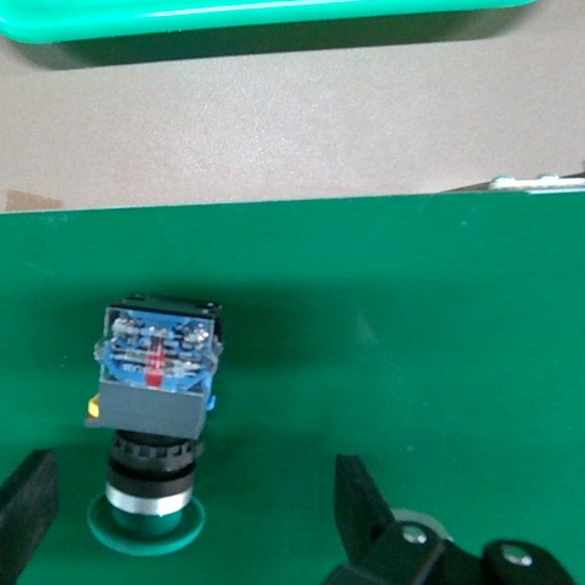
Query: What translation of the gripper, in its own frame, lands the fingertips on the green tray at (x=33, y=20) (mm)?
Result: 73 millimetres to the left, 171 millimetres up and 58 millimetres forward from the fingertips.
